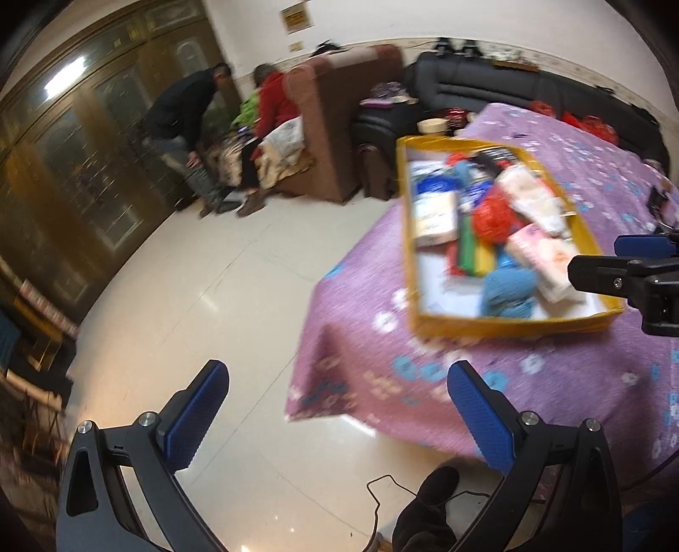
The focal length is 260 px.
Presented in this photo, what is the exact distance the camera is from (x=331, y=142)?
1.266 m

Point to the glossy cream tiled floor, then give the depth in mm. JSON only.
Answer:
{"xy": [221, 272], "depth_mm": 1538}

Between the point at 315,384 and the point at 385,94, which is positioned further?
the point at 385,94

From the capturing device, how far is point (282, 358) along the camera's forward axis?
110.6 cm

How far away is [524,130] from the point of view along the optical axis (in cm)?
44.1

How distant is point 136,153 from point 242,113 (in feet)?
3.834

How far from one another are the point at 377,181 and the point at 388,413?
1.432m

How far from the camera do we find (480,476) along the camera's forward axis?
625mm

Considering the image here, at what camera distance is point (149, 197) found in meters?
2.096

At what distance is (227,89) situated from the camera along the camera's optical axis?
2193 mm

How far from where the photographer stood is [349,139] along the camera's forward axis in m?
1.341

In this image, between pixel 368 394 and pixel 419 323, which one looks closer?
pixel 419 323

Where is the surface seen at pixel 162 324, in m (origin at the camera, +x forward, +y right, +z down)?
(1.410, -1.152, 0.251)

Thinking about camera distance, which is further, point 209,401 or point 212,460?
point 212,460

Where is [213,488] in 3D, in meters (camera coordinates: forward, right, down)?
(0.783, -0.546, 0.882)

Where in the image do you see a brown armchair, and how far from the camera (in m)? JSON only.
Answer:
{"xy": [340, 119], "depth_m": 1.212}

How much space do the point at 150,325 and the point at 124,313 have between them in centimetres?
48.3

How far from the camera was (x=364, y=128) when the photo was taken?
123.6cm

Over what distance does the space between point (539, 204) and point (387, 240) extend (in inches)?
7.07
